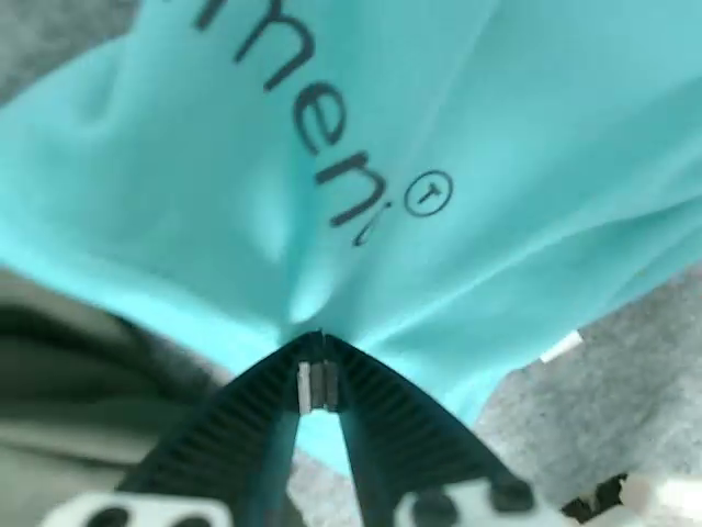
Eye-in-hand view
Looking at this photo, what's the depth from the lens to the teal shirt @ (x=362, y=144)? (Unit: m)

That's 0.106m.

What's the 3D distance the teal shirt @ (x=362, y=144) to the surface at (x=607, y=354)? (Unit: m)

~0.118m

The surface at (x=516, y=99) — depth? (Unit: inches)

It's about 4.3in away.

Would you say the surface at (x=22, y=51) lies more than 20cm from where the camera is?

Nope.

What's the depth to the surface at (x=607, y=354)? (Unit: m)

About 0.168m from the camera.

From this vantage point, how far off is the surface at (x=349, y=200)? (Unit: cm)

I'd estimate 11.3cm.

